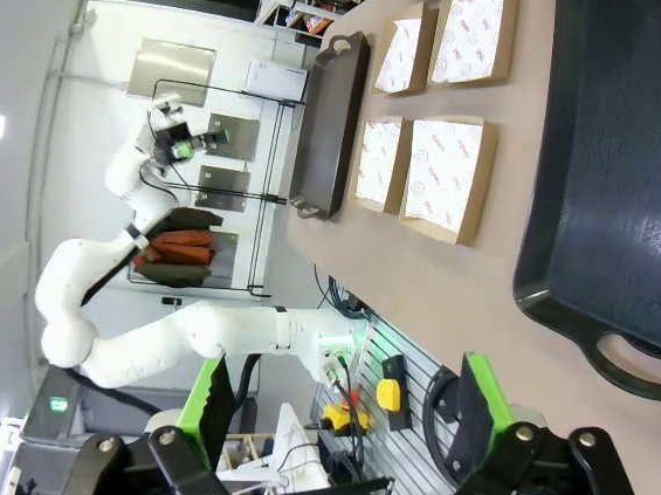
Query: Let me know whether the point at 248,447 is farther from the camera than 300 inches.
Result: Nope.
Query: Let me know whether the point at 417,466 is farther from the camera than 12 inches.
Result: Yep.
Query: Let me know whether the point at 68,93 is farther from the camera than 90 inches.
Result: Yep.
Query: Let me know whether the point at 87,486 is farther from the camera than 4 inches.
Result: Nope.
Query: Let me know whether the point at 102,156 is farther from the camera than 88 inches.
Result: Yep.
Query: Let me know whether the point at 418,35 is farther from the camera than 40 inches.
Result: Nope.
